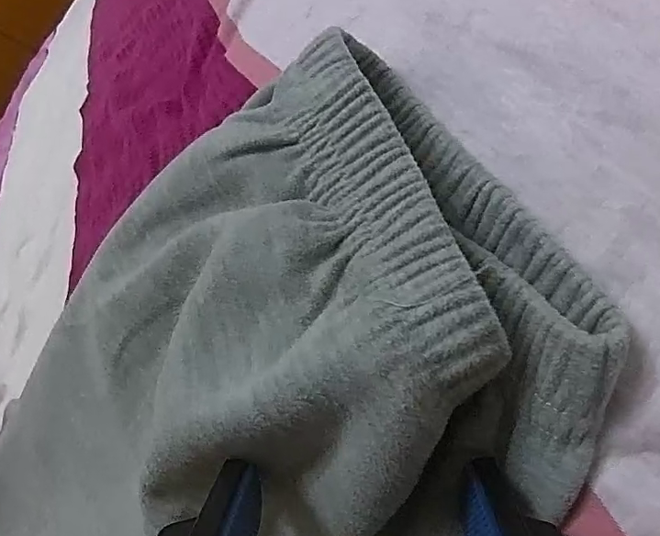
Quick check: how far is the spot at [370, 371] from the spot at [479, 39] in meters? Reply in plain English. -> As the crow flies, the spot at [370, 371] to the spot at [479, 39] is 0.104m.
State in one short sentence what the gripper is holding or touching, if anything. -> The gripper's fingers are at or just above a grey-green garment, but it isn't clear that they are gripping it.
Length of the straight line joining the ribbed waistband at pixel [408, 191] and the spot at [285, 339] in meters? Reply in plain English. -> The direct distance between the ribbed waistband at pixel [408, 191] and the spot at [285, 339] works out to 0.041m.
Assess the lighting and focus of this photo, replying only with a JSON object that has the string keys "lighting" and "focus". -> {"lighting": "somewhat dim indoor light", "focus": "mostly clear but slightly soft"}
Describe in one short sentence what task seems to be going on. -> The gripper seems to be handling a piece of clothing on a bed-like surface, perhaps to fold it or pick it up.
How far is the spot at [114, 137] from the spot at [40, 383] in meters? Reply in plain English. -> In the real scene, the spot at [114, 137] and the spot at [40, 383] are separated by 0.218m, point to point.
